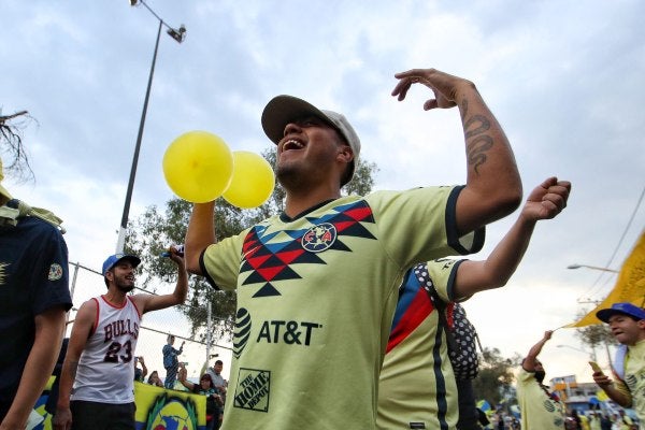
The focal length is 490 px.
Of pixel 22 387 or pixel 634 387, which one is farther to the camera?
pixel 634 387

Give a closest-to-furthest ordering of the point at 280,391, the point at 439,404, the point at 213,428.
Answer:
the point at 280,391 → the point at 439,404 → the point at 213,428

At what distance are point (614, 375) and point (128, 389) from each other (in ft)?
16.0

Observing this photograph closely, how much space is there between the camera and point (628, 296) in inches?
307

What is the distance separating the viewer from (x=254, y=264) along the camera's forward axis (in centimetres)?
180

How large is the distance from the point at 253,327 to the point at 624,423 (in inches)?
344

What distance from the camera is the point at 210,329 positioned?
12.8 meters

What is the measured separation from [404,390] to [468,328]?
816 mm

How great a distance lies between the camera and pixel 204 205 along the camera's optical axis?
253 centimetres

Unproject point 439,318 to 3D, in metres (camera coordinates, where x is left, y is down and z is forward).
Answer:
(-0.65, 0.58, 2.75)

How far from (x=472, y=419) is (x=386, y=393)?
89 centimetres

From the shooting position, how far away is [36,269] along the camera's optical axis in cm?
226

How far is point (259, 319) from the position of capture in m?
1.62

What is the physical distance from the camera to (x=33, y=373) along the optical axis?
212cm

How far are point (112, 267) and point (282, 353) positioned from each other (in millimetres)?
3653

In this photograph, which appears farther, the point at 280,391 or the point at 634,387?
the point at 634,387

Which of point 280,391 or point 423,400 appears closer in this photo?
point 280,391

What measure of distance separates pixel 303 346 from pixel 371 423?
0.97 feet

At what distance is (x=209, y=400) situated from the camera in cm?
948

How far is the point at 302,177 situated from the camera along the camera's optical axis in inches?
80.7

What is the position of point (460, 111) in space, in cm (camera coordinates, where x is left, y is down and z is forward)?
(-47, -35, 166)

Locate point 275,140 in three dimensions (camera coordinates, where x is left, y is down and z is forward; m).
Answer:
(0.23, -0.37, 2.47)

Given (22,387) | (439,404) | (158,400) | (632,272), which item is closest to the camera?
(22,387)
